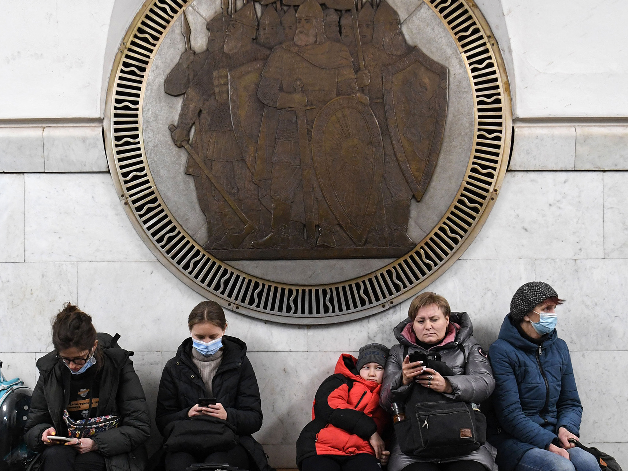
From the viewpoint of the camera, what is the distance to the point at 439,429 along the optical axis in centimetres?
376

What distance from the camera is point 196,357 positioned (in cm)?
420

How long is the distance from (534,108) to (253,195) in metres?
1.70

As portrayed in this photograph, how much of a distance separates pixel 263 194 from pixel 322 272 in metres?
0.56

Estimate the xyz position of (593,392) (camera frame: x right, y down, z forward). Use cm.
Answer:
(161, 91, 451)

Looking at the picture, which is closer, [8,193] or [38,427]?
[38,427]

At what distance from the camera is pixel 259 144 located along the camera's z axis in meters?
4.56

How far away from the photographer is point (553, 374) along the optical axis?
4.18 m

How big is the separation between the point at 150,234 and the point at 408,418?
1849 mm

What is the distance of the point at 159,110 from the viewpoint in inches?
181

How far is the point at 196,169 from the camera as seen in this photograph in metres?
4.57

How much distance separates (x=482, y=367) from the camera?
407cm

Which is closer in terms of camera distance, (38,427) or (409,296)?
(38,427)

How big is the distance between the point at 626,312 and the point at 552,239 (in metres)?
0.60

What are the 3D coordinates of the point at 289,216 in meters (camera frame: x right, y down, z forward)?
(-0.14, -0.11, 4.55)

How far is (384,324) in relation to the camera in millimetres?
4615

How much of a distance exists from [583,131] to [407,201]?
109cm

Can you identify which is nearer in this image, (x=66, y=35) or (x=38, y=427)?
(x=38, y=427)

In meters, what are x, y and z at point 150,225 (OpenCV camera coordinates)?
(-0.96, -0.06, 4.60)

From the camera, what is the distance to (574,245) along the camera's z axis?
4.59m

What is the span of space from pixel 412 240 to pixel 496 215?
0.52 m
